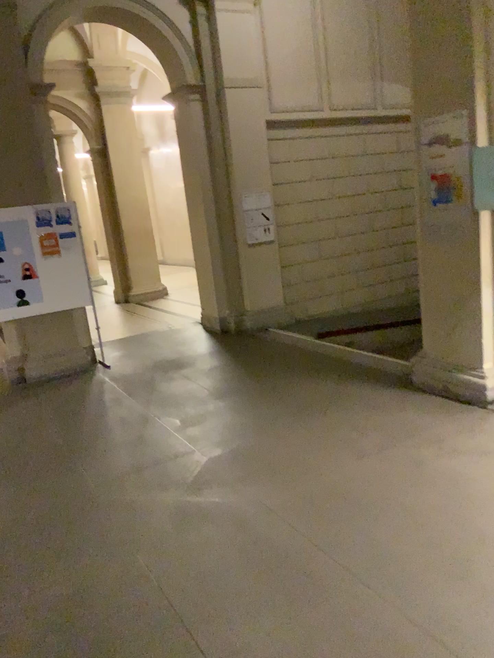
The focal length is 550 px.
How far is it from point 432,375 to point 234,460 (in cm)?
184

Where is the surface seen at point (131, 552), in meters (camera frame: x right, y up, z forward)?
(-0.57, -1.16, 2.74)

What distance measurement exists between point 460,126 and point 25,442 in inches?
158

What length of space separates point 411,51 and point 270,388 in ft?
9.57

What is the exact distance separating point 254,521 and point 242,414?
158 centimetres

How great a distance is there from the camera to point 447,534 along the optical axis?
2.58m

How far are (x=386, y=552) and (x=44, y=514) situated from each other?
1.98 m

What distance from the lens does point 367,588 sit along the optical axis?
228 cm

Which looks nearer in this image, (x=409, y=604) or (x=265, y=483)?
(x=409, y=604)

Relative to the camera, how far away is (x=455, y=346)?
13.8ft

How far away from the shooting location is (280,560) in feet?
8.29

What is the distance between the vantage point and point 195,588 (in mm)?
2404

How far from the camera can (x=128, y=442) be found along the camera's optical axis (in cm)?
412

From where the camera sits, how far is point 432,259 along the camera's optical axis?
4.25 meters

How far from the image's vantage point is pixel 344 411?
4.23m

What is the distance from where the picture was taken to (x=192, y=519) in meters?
2.97

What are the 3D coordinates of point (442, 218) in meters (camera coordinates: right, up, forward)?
(1.46, 0.77, 4.05)

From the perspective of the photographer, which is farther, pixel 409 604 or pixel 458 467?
pixel 458 467

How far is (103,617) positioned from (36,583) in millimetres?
487

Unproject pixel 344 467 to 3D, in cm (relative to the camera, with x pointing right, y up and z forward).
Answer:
(60, -89, 333)
